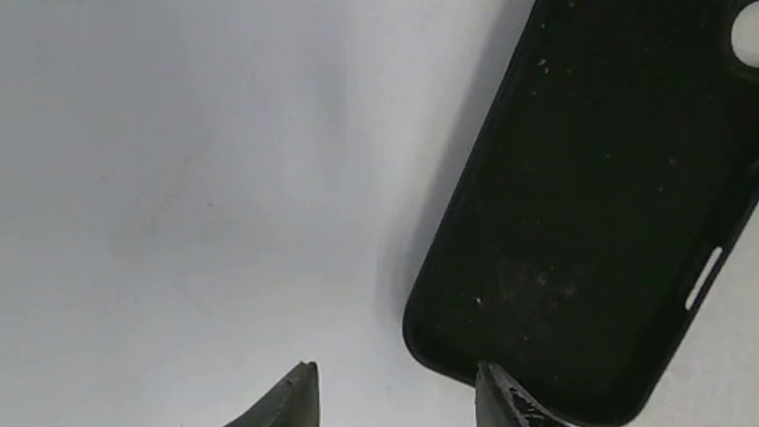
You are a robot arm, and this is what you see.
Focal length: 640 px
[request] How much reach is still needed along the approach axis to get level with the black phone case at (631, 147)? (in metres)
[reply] 0.056 metres.
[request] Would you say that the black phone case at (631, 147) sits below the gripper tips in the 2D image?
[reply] No.
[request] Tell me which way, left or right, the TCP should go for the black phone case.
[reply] Right.
